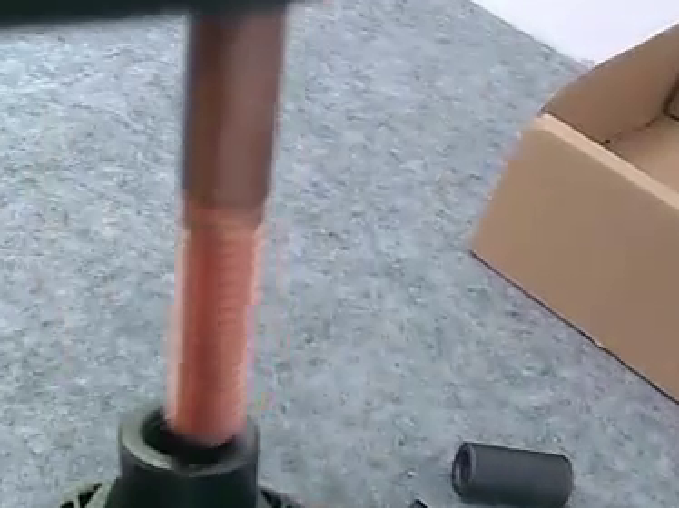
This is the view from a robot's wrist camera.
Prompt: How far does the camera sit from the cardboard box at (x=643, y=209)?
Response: Approximately 28.3cm

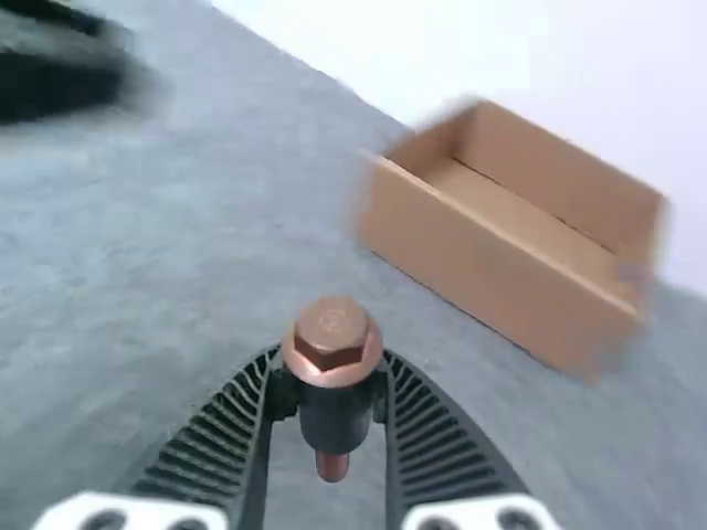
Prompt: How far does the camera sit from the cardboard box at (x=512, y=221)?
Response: Approximately 44.6cm

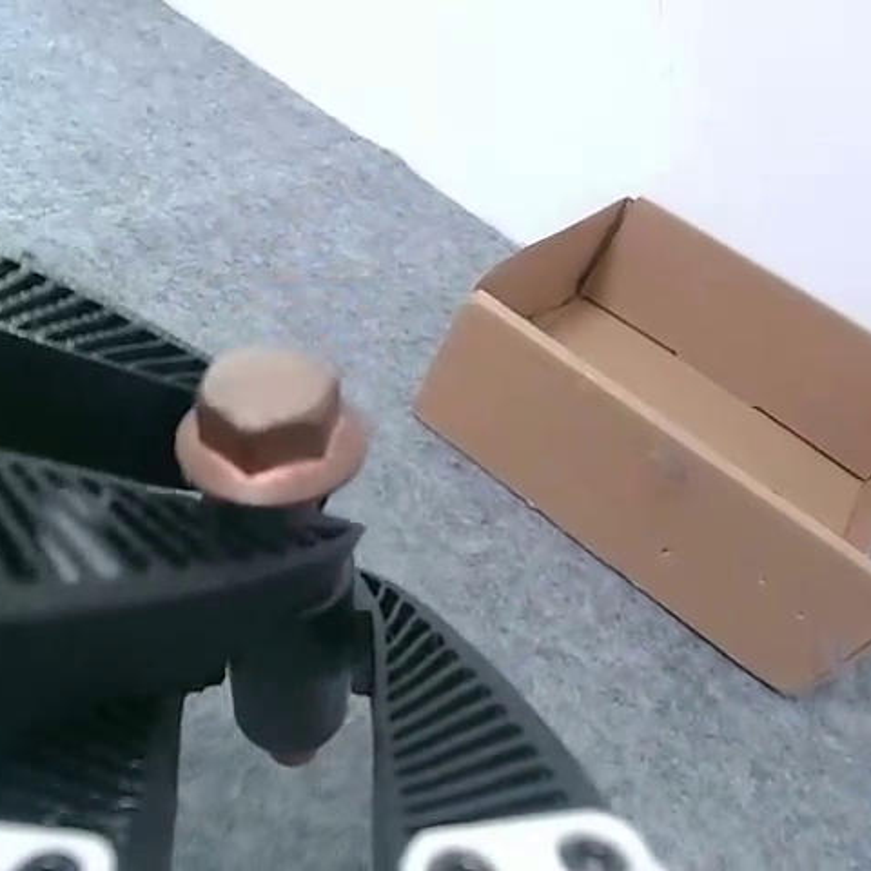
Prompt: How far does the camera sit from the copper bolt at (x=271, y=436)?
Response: Approximately 8.2cm

